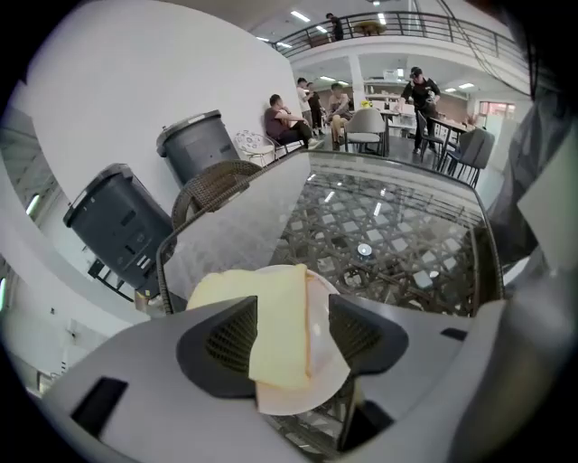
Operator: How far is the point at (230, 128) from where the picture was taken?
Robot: roughly 1.544m
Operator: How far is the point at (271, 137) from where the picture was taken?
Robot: roughly 1.955m
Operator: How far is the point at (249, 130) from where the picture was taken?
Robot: roughly 1.756m
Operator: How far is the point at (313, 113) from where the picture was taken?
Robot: roughly 3.216m
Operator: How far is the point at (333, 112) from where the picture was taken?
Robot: roughly 2.187m
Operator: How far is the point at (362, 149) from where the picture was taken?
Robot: roughly 2.162m
